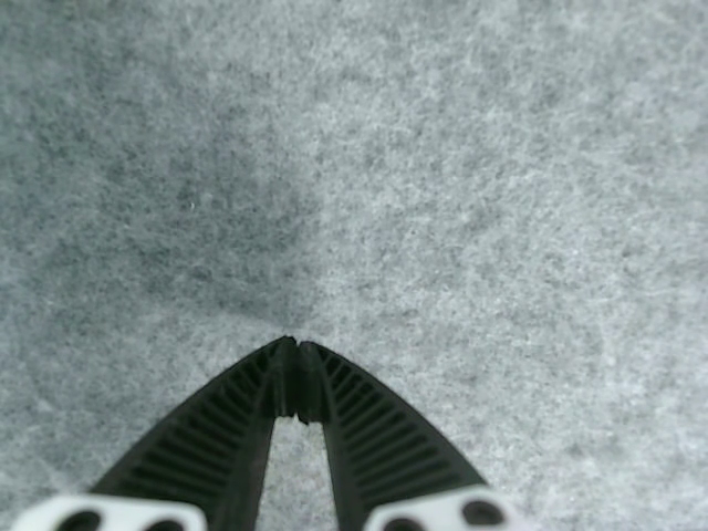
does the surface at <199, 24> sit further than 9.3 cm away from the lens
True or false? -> true
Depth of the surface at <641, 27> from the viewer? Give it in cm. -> The surface at <641, 27> sits about 11.6 cm away.
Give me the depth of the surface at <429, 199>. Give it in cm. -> I'd say 12.7 cm.
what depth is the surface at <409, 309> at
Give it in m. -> 0.134 m, roughly.
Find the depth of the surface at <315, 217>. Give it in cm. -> The camera is 13.0 cm from the surface at <315, 217>.
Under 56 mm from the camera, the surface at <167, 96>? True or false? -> false
